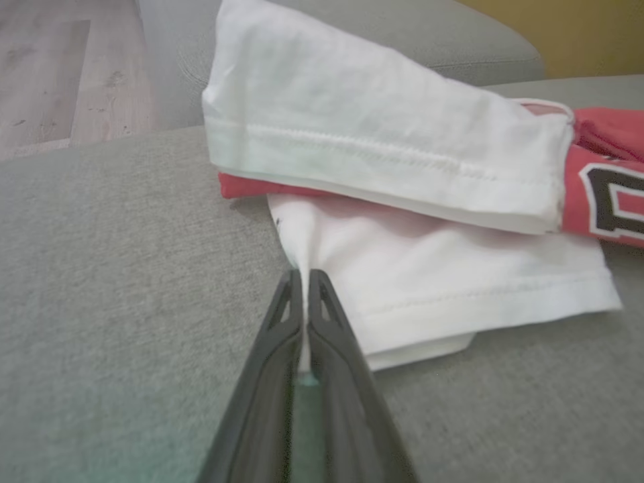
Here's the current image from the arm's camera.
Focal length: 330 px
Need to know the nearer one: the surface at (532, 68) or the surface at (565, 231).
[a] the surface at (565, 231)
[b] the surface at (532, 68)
[a] the surface at (565, 231)
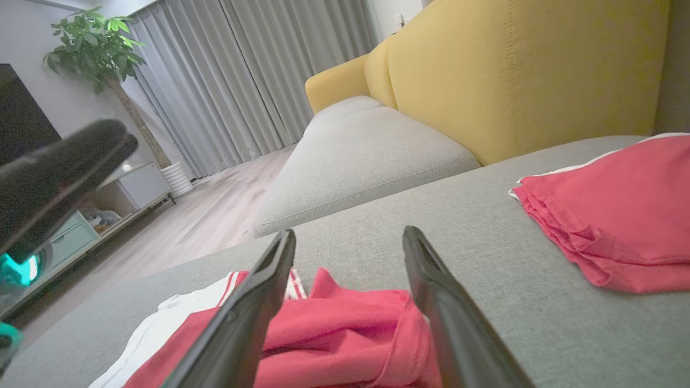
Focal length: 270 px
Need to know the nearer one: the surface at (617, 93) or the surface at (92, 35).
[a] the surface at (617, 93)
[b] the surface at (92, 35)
[a] the surface at (617, 93)
